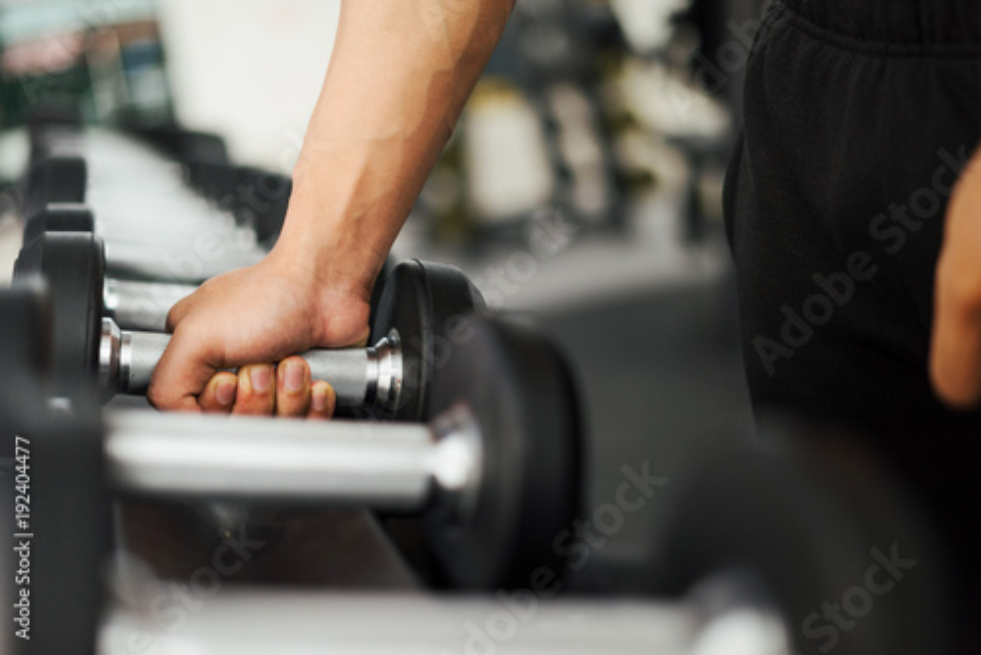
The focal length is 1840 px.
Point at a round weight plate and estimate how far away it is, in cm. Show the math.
Pixel: (511, 457)
Edges: (507, 587), (515, 326)
Apparent size = √((515 - 507)² + (587 - 326)²) = 261 px
Actual size ≈ 12.0 cm
Depth = focal length · actual size / apparent size = 1840 · 12.0 / 261 = 84.6 cm
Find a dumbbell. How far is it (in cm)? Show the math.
Pixel: (348, 371)
Edges: (14, 273), (458, 340)
Apparent size = √((458 - 14)² + (340 - 273)²) = 449 px
Actual size ≈ 26.5 cm
Depth = focal length · actual size / apparent size = 1840 · 26.5 / 449 = 108.6 cm
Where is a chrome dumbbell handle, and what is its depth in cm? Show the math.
Pixel: (297, 457)
Edges: (104, 450), (481, 465)
Apparent size = √((481 - 104)² + (465 - 450)²) = 377 px
Actual size ≈ 17.7 cm
Depth = focal length · actual size / apparent size = 1840 · 17.7 / 377 = 86.4 cm
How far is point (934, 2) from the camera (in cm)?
94.2
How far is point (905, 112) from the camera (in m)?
0.969
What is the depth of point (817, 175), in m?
1.049
